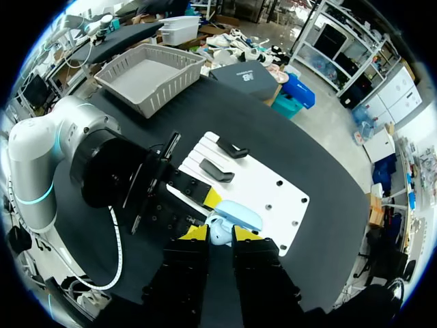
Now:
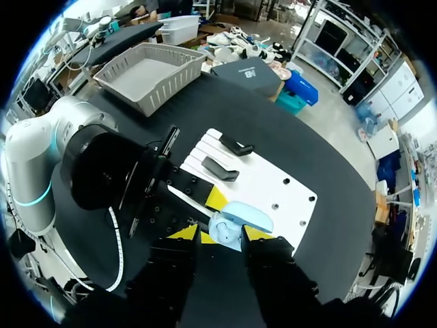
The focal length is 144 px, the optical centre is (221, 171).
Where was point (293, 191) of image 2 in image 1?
[286, 193]
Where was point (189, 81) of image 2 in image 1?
[188, 84]
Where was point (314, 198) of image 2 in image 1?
[306, 200]
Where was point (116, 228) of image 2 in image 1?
[115, 225]
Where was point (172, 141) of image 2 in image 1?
[173, 145]
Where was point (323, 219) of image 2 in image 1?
[315, 220]
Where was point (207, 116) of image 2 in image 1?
[205, 119]
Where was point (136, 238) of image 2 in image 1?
[137, 235]
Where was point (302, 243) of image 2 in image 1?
[294, 243]
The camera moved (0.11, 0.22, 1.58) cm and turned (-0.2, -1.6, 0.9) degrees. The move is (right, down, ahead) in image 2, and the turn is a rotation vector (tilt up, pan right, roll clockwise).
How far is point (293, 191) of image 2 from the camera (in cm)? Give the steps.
In image 1: (286, 193)
Lens distortion: too large to triangulate
Estimated depth ≈ 28.3 cm
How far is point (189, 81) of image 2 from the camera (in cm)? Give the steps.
In image 1: (188, 84)
Lens distortion: too large to triangulate
Estimated depth ≈ 35.7 cm
